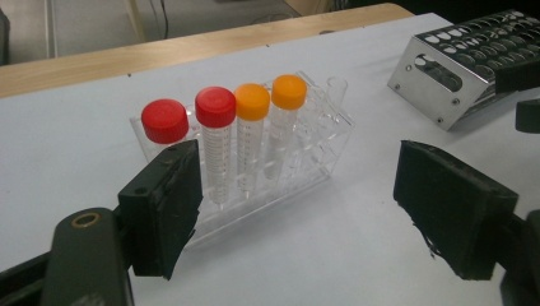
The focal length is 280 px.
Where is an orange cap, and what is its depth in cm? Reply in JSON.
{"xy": [252, 94], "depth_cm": 15.3}
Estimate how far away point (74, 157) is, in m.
0.259
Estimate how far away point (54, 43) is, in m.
1.554
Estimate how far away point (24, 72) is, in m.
0.359
